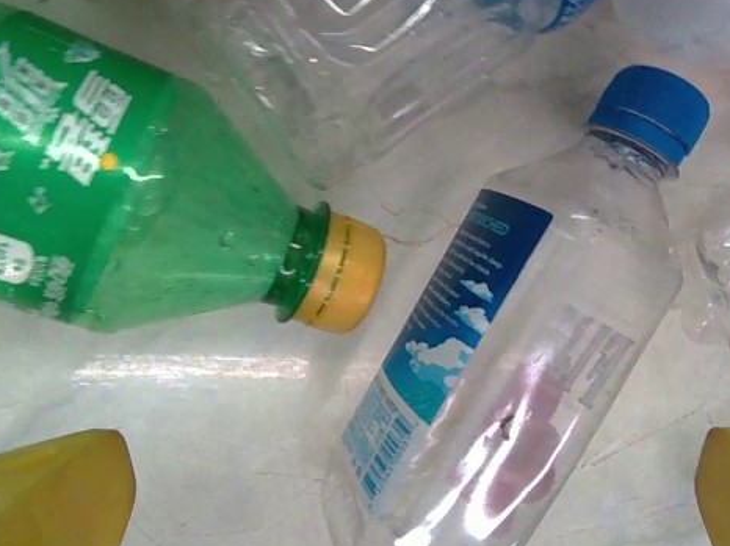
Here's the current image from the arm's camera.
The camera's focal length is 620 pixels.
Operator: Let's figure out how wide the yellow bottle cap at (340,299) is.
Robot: 1.6 centimeters
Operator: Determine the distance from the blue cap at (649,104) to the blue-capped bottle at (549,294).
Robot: 6.2 centimeters
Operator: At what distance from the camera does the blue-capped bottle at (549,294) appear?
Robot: 15.4 centimeters
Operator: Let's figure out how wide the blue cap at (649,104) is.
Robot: 2.9 centimeters
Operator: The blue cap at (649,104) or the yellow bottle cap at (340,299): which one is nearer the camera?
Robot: the yellow bottle cap
